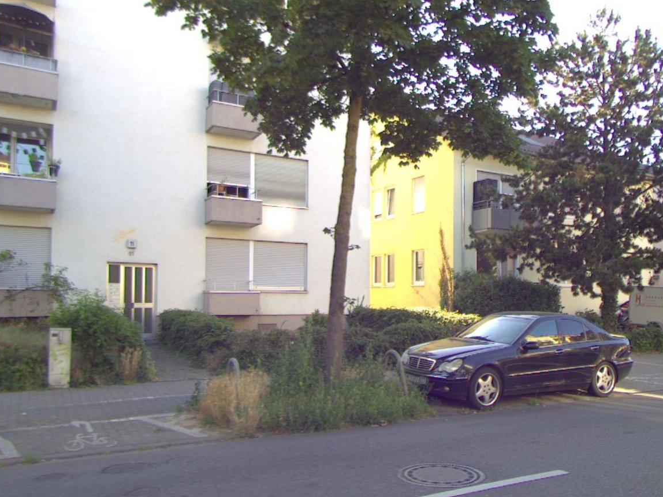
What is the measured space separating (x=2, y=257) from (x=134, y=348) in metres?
7.70

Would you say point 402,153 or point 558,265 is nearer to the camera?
point 402,153

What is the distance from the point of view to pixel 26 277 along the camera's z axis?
16.1 m

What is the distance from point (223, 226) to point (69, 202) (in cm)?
446

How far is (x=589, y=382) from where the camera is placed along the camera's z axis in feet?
31.2

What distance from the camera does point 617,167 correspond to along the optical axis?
19.5 metres

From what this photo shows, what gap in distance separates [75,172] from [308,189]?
7359 millimetres

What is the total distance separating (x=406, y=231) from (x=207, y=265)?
10.5 metres

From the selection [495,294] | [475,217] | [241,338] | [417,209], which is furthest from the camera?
[417,209]

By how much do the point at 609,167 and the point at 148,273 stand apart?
14.7m

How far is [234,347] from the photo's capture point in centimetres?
1134

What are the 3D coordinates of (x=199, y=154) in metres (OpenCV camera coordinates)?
(-4.15, -2.83, 18.47)

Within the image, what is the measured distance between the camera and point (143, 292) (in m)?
17.6

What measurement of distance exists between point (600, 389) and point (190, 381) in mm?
7180

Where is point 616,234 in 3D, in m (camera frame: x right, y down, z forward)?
(9.72, -0.45, 18.97)

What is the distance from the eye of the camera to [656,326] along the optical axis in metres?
17.4

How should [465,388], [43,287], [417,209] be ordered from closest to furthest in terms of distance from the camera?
1. [465,388]
2. [43,287]
3. [417,209]

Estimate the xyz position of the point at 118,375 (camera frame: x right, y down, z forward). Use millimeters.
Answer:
(-3709, 2139, 10005)

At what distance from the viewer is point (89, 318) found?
32.7 feet

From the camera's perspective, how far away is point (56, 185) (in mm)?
16547

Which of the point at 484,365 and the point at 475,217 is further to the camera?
the point at 475,217

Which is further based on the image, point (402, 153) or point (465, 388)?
point (402, 153)

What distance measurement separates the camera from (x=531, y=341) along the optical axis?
8.71 meters
